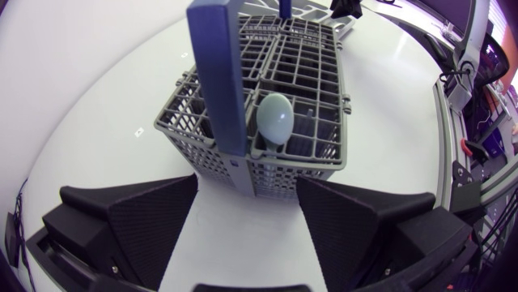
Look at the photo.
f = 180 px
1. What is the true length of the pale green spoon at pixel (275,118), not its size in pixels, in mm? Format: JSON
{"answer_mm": 37}
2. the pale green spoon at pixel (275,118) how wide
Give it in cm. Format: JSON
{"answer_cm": 2.2}
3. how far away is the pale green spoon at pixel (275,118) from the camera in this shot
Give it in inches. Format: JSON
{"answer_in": 4.1}
